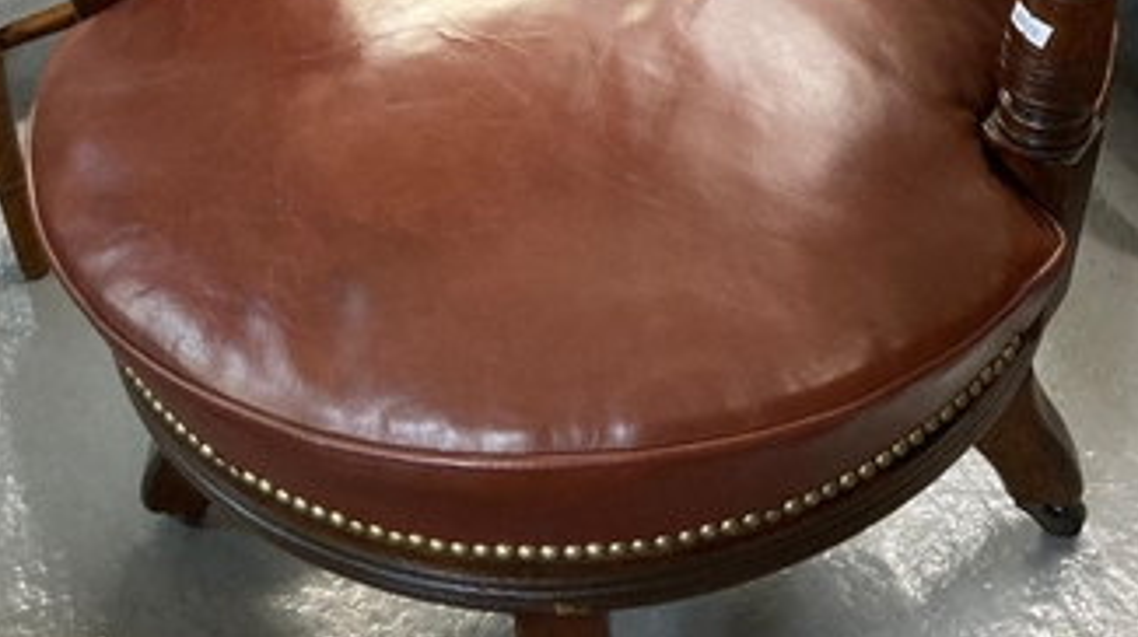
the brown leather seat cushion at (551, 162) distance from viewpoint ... 41 in.
